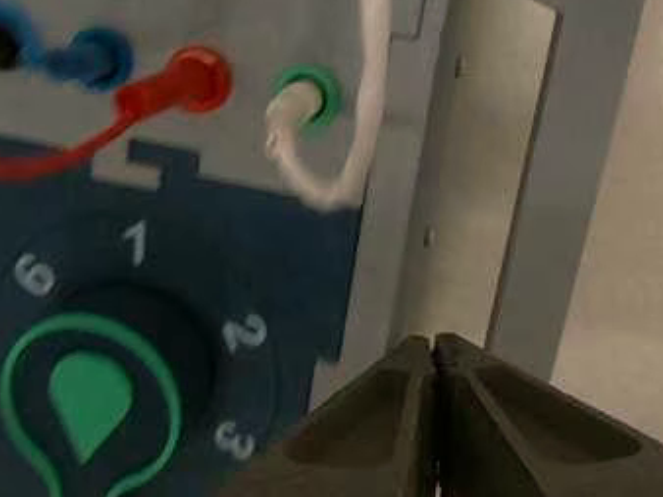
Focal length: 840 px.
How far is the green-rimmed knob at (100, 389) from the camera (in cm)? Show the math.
True size ≈ 4.9 cm
Opposite edges: (37, 473), (170, 300)
Apparent size = √((170 − 37)² + (473 − 300)²) = 218 px
Depth = focal length × true size ÷ apparent size = 840 × 4.9 ÷ 218 = 18.9 cm
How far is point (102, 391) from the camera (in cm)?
17.9
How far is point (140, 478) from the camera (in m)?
0.185
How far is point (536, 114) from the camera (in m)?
0.172
